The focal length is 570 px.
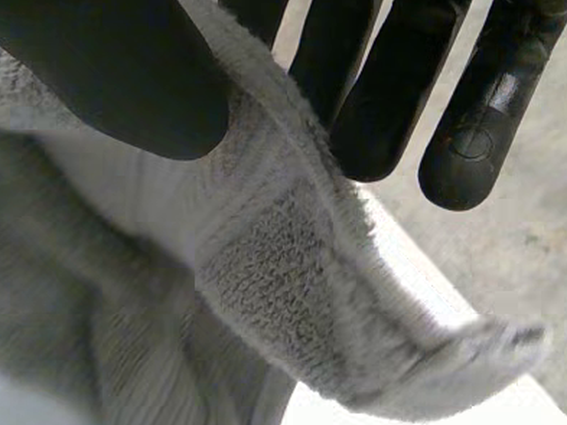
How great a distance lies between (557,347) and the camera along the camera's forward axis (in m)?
0.65

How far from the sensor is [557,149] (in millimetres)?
606

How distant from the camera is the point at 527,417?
58.2 cm

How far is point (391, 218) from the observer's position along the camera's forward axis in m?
0.70
